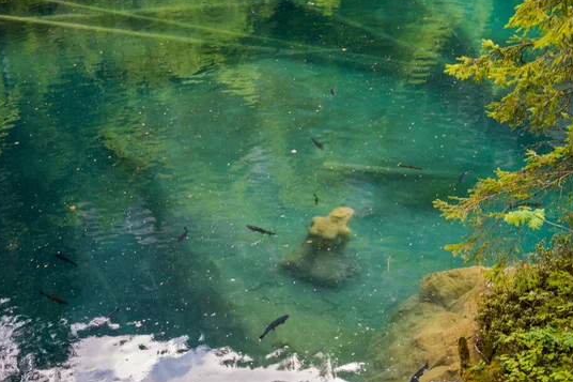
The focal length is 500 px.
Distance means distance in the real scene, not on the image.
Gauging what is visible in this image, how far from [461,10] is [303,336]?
19.5 m

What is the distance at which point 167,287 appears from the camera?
355 inches

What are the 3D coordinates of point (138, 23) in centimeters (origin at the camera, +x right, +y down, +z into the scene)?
(-680, -771, 2296)

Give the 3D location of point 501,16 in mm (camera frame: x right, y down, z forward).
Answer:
(9170, -7416, 21132)

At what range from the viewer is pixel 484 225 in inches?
219

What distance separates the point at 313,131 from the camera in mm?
14011

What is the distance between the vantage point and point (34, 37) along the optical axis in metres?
22.0

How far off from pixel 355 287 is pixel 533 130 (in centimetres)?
435

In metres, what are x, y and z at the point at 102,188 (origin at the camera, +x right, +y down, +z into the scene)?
(-4.41, -0.05, 11.96)

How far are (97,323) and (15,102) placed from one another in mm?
11209

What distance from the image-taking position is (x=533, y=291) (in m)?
5.55

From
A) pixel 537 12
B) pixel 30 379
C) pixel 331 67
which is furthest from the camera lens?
pixel 331 67

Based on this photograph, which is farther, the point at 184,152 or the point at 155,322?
the point at 184,152

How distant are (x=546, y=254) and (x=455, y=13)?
1881 centimetres

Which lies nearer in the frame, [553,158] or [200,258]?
[553,158]

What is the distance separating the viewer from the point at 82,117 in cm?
1540

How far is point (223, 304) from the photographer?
8648 millimetres

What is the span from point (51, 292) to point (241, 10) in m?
18.7

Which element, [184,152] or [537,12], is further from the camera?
[184,152]

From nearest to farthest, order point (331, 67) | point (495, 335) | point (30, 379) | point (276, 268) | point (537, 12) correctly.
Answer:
1. point (537, 12)
2. point (495, 335)
3. point (30, 379)
4. point (276, 268)
5. point (331, 67)

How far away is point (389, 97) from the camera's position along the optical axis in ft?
50.8

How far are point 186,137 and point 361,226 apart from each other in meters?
6.10

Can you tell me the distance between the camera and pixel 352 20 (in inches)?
866
